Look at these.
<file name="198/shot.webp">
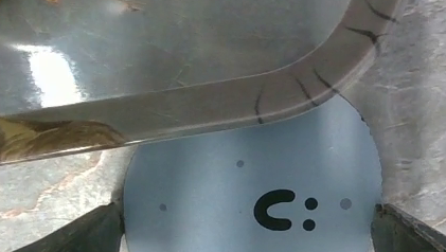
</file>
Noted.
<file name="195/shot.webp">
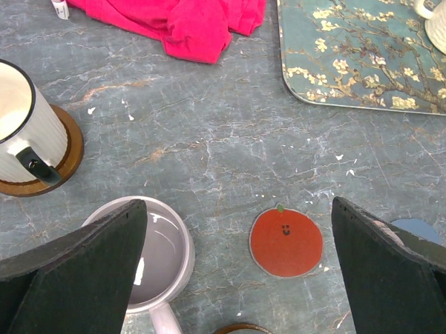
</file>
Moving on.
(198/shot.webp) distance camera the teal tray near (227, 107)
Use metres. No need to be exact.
Close to 0.13 metres.
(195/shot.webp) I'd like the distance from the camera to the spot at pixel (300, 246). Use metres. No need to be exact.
I'd estimate 0.36 metres.
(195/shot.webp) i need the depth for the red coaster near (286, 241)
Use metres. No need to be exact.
Estimated at 0.37 metres.
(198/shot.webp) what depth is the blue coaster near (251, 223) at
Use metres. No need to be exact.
Looks like 0.15 metres.
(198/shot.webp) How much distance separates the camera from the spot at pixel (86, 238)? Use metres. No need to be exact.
0.12 metres, roughly.
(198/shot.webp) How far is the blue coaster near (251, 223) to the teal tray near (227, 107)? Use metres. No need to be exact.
Approximately 0.04 metres.
